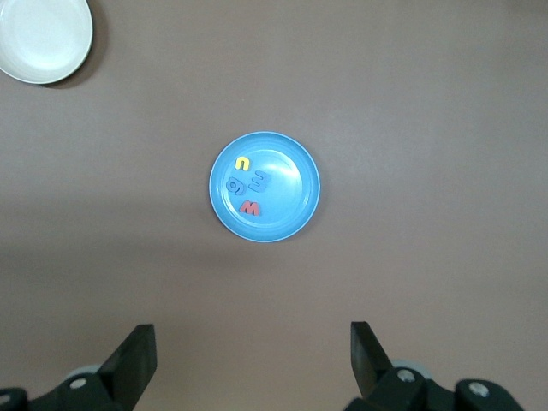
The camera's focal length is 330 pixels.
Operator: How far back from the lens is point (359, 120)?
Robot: about 0.599 metres
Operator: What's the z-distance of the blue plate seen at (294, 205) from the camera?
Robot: about 0.611 metres
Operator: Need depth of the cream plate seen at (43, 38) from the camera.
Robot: about 0.590 metres
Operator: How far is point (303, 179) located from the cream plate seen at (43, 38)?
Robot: about 0.532 metres
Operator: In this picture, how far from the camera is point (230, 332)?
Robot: about 0.643 metres
